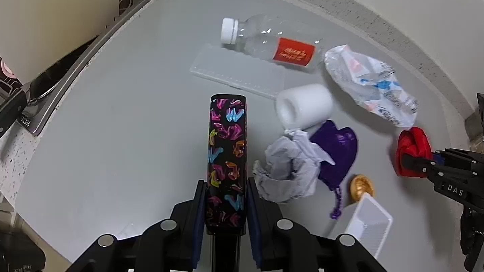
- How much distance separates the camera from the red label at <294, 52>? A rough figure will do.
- 22 cm
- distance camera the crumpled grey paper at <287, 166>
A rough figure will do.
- 15 cm
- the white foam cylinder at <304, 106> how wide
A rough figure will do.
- 4 cm
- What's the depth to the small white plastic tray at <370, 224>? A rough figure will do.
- 17 cm
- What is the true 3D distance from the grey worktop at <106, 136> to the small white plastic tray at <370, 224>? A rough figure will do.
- 30 cm
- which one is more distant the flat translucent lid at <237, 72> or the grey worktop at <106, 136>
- the flat translucent lid
